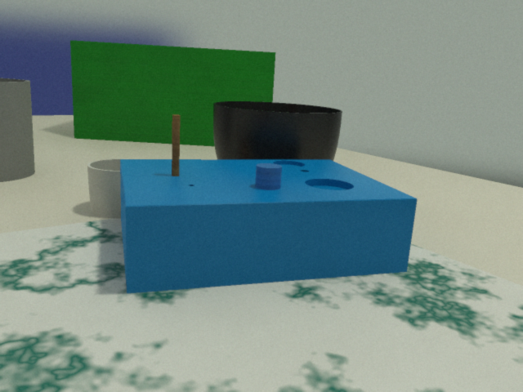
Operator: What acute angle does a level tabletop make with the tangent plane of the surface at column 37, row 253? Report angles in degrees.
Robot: 0
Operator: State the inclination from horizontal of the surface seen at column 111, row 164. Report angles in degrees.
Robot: 89
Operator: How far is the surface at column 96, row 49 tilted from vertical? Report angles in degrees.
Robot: 0
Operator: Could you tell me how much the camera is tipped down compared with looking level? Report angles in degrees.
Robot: 15
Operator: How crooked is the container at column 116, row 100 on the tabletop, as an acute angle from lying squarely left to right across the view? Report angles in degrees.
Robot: 0
